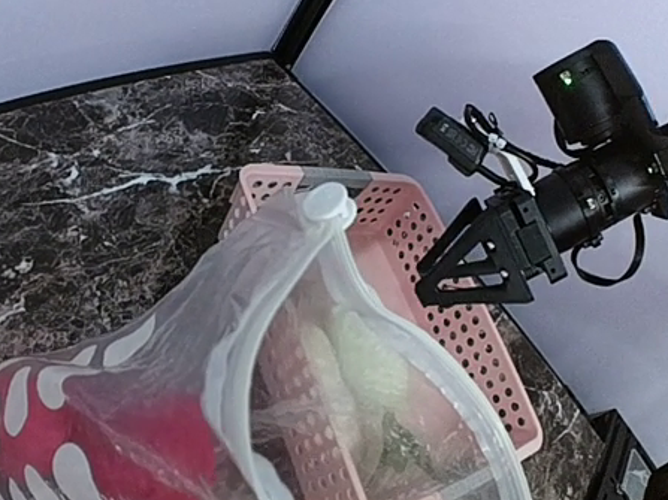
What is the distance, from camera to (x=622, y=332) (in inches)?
23.94

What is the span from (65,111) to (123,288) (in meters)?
0.211

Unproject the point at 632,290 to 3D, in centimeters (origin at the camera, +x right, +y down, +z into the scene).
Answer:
(38.6, 4.9, 58.5)

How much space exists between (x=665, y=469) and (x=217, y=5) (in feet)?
2.404

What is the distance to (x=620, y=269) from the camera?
0.585 metres

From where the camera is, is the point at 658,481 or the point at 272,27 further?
the point at 272,27

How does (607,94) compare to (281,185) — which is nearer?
(607,94)

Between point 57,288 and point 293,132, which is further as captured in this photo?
point 293,132

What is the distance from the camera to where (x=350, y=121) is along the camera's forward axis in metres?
0.751

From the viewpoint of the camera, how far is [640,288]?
1.896ft

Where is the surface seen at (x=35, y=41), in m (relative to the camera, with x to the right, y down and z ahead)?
(-0.285, -0.208, 0.411)

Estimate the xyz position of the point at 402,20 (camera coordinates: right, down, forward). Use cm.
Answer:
(9.8, -30.8, 64.3)

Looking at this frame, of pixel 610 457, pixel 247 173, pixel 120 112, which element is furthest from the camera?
pixel 610 457

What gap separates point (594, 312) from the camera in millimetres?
626

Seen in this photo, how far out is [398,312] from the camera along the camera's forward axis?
51.8 centimetres

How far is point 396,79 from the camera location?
68.2 cm

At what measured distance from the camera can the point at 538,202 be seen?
34.1 centimetres

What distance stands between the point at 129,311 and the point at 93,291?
0.032 metres

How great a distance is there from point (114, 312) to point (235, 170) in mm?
215

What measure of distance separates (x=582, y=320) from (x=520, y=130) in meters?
0.264

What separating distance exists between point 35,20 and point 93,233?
8.69 inches

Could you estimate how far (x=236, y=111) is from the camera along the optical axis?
0.584 m

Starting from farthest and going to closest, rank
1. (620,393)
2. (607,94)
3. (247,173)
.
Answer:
(620,393)
(247,173)
(607,94)
